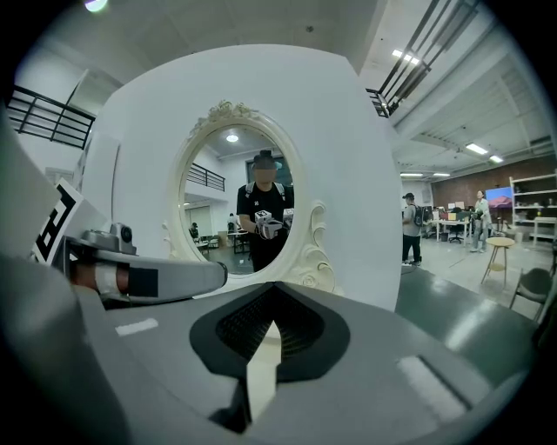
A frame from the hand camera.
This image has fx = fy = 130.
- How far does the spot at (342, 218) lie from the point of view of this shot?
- Around 41.7 centimeters
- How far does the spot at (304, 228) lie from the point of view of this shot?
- Around 36.9 centimeters
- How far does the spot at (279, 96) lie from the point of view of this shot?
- Around 40.4 centimeters
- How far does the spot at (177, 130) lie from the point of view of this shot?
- Around 46.6 centimeters
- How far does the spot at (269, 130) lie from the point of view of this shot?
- Around 37.6 centimeters
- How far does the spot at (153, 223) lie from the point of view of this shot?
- Around 49.0 centimeters
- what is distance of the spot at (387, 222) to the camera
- Around 40.2 centimeters
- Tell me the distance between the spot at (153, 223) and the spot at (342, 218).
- Around 80.7 centimeters
